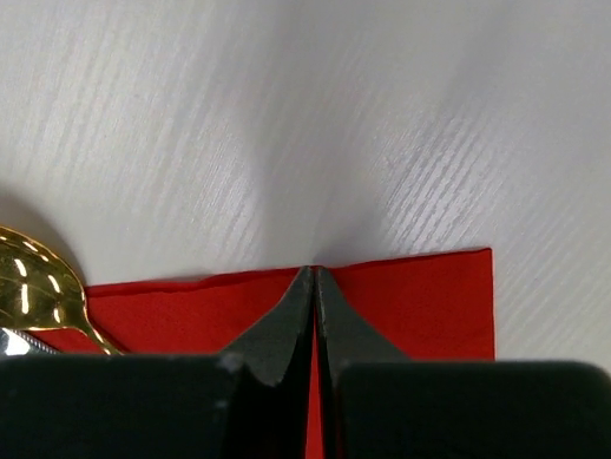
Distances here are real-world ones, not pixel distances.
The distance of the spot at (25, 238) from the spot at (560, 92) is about 17 cm.
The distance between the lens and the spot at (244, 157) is 14 cm.
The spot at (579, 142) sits 13 cm from the camera.
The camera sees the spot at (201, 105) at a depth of 13 cm.
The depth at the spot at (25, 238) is 15 cm.
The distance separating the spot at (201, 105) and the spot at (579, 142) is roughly 11 cm.
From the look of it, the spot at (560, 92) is 12 cm from the camera.
